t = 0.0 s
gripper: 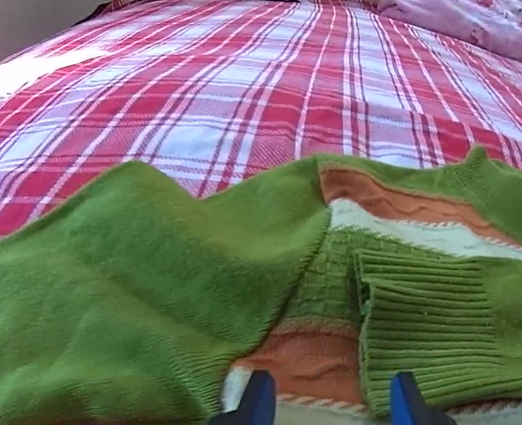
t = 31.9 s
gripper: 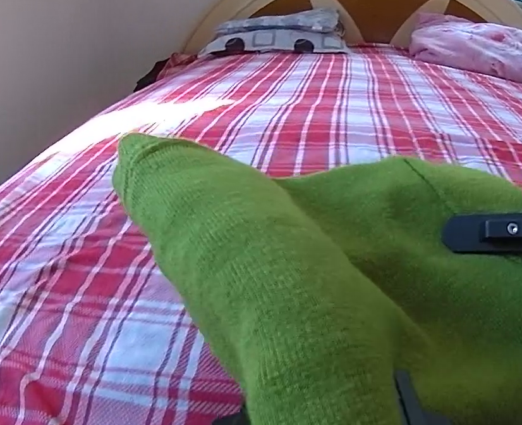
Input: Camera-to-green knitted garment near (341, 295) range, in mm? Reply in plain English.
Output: Its depth is about 100 mm.
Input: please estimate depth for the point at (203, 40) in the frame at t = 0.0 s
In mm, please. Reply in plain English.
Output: 618 mm or so.
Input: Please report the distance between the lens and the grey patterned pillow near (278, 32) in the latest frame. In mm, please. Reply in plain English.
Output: I'd say 1477 mm.
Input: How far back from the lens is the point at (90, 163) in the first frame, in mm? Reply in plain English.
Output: 278 mm, roughly.
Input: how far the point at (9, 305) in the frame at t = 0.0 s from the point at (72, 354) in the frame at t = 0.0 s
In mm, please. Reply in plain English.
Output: That's roughly 50 mm.
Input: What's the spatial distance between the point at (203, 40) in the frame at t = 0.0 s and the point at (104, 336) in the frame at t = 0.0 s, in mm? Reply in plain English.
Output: It's about 588 mm.
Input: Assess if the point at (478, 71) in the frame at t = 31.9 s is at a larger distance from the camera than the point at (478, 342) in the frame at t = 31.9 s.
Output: Yep.
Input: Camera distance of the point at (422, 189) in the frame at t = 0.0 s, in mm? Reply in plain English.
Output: Around 254 mm.
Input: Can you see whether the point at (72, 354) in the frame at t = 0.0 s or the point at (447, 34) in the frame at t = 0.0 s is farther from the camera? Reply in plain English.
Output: the point at (447, 34) in the frame at t = 0.0 s
